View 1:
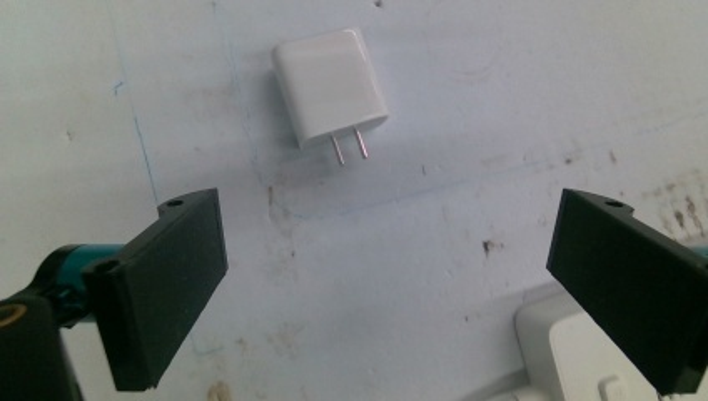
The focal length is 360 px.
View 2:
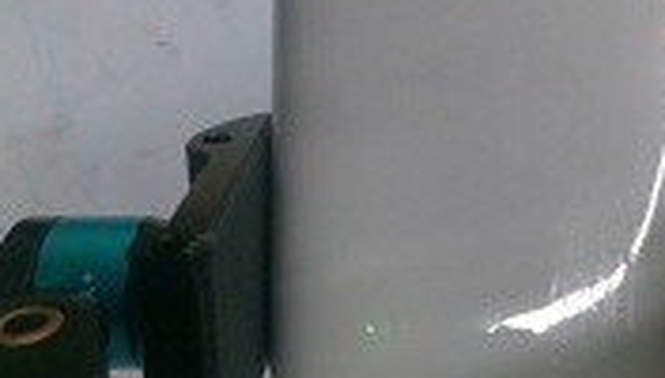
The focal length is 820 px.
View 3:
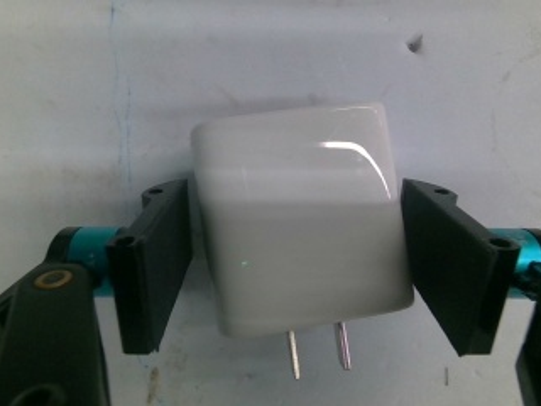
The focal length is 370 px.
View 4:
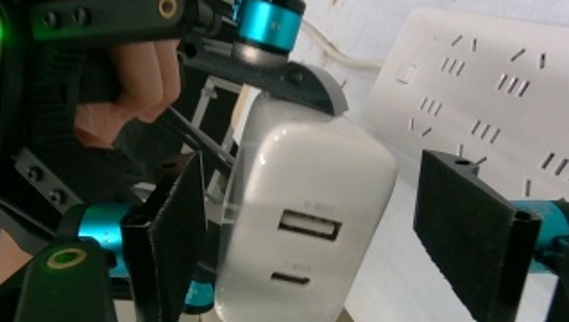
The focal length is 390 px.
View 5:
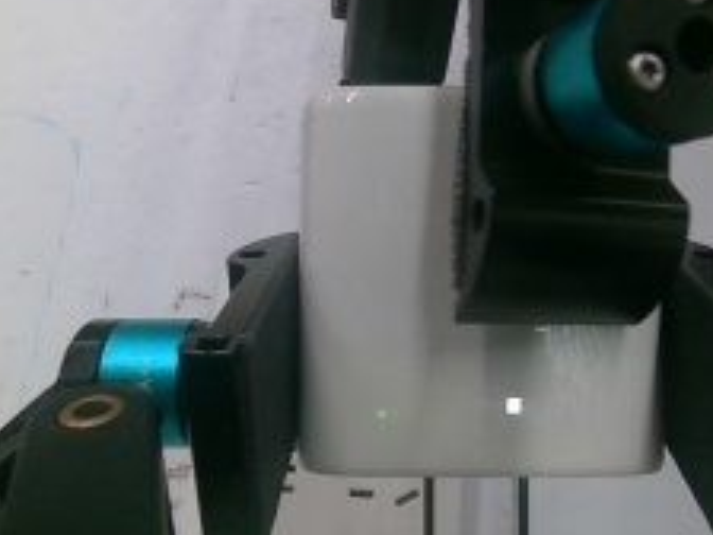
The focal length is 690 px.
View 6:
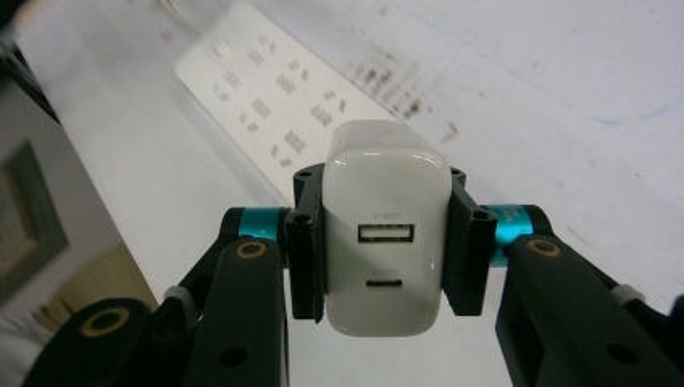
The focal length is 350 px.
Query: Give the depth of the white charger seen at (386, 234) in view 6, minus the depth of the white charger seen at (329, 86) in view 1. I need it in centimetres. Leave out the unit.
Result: -8.7
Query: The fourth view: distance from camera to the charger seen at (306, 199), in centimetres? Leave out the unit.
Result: 6.7
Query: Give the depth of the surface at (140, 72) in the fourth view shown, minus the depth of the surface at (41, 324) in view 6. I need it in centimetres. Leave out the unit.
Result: -29.3
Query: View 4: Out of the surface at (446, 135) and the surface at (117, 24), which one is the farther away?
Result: surface at (446, 135)
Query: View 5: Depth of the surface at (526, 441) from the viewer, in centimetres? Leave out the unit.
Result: 9.3
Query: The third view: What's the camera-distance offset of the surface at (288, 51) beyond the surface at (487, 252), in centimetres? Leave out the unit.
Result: 4.6
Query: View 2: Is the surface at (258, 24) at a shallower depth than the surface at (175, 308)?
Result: no
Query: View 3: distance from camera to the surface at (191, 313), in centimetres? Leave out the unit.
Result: 10.4
